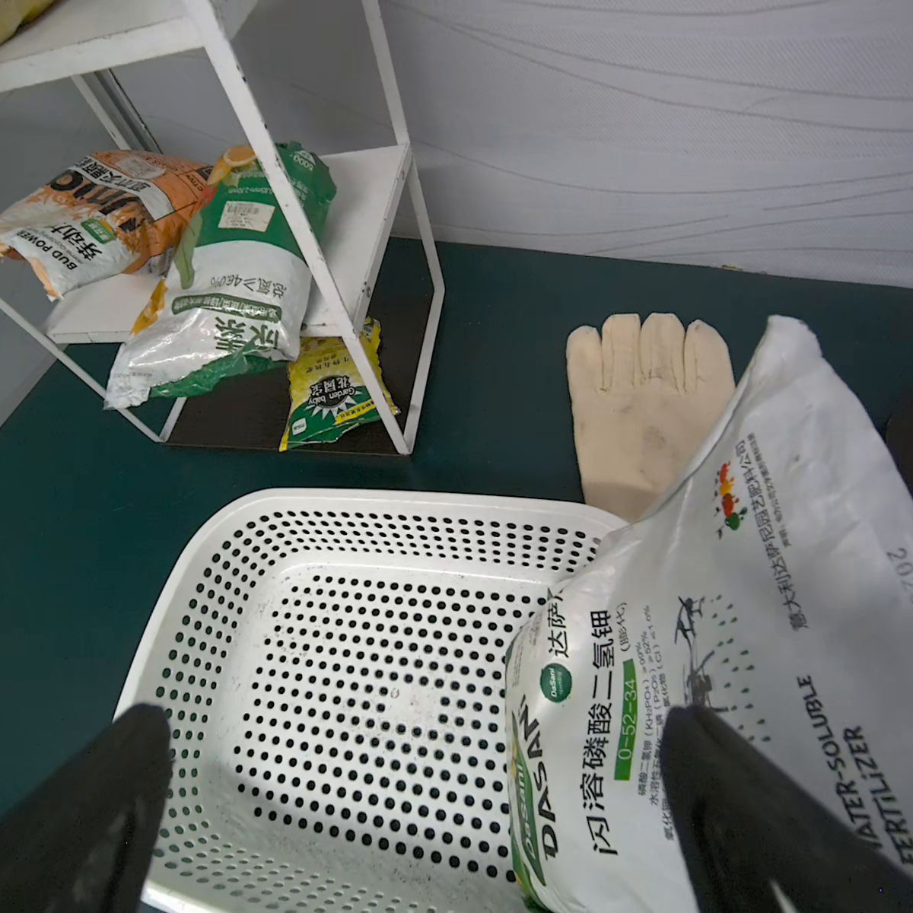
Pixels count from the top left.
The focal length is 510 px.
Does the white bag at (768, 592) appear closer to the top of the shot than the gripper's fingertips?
yes
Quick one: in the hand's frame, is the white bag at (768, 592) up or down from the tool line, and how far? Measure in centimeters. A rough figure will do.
down 3 cm
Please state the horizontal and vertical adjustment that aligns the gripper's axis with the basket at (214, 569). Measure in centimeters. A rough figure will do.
left 15 cm, then down 18 cm
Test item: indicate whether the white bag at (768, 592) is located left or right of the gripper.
right
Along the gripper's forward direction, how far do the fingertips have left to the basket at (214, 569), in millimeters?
261 mm
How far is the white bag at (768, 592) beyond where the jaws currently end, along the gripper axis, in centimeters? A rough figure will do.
8 cm
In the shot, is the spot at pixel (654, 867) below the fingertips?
yes
